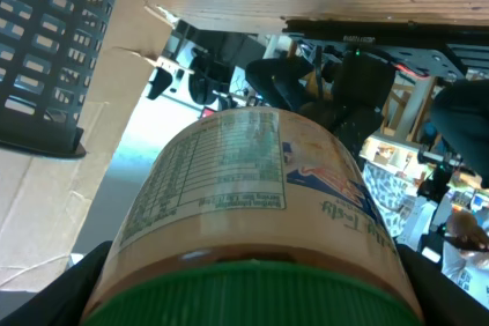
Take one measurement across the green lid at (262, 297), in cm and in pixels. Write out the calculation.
True size ≈ 4.9 cm
Opposite edges: (113, 297), (393, 297)
Apparent size = 393 - 113 = 280 px
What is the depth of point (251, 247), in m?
0.064
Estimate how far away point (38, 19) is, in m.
0.388
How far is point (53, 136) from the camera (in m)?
0.413
